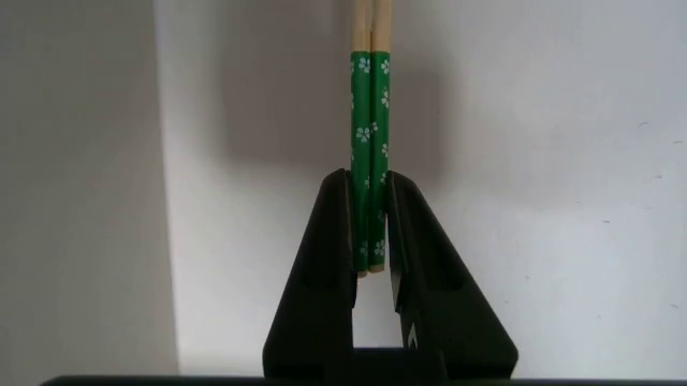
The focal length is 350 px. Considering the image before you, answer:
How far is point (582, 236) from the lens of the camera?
0.164m

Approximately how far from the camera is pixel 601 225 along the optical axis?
6.37 inches

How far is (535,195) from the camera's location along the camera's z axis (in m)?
0.161

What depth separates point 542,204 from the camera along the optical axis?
162mm
